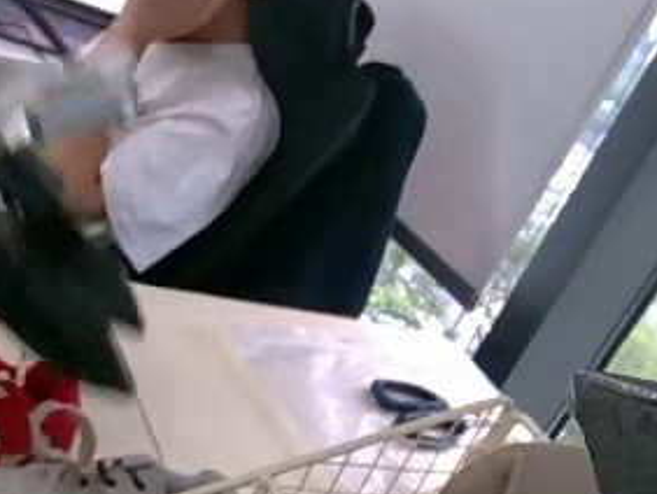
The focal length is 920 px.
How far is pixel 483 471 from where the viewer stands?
8.69 inches

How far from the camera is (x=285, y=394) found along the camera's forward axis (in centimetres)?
68.3

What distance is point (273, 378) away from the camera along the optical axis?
69.8 cm

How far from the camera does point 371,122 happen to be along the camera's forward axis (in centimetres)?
97.1

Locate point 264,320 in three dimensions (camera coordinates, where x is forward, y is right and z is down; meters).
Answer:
(0.782, -0.055, 0.064)

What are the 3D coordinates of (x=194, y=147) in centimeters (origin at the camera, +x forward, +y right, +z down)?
(93.1, -13.6, -9.8)

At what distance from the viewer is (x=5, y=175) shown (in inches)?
13.29

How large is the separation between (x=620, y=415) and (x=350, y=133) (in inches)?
33.93

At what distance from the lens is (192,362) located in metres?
0.674

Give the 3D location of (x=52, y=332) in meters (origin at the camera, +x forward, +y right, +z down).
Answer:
(0.359, -0.111, 0.034)

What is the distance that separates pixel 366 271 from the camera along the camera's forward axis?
96.2 cm

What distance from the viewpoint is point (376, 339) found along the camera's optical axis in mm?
826

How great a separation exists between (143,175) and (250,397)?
340mm

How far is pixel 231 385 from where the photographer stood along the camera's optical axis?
0.665 metres
